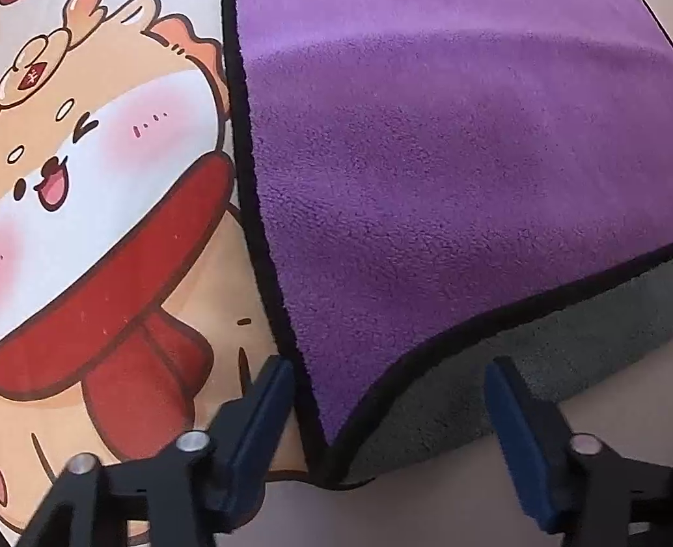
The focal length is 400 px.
(1) Tell me which of the towel at (452, 135) and the spot at pixel (325, 424) sits nearer to the lens.
Solution: the spot at pixel (325, 424)
(2) Tell me which of the spot at pixel (550, 430) and the spot at pixel (306, 233) sits nearer to the lens.
Solution: the spot at pixel (550, 430)
(3) distance camera the spot at pixel (212, 171)
Solution: 141 mm
(4) Report the point-to-point distance between the towel at (452, 135) and the spot at pixel (212, 171).
Solution: 93 mm
(5) Give an estimate of the distance between the spot at pixel (550, 430) and the spot at pixel (306, 233).
Solution: 96 mm
(6) depth from camera for the spot at pixel (74, 334)
Solution: 128 mm
